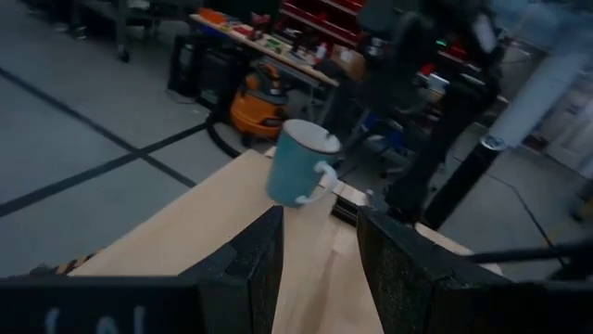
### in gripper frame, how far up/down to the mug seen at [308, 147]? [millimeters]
63 millimeters down

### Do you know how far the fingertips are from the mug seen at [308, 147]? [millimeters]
around 327 millimeters

